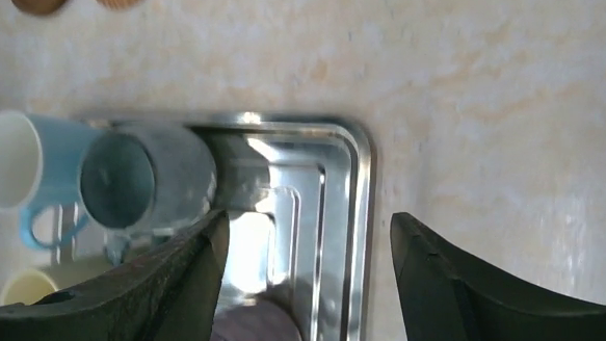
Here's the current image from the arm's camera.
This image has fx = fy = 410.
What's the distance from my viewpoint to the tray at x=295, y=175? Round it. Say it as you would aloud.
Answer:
Thirty-five centimetres.
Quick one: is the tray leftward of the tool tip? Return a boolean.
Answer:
True
